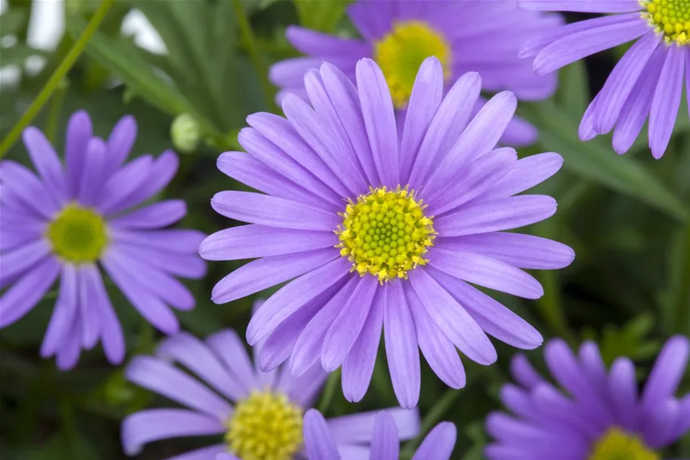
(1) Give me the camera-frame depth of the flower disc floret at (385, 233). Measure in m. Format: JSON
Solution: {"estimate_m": 0.113}
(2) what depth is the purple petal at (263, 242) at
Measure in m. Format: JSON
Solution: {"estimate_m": 0.105}
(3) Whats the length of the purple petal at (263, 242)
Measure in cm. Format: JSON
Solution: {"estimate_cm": 1.1}
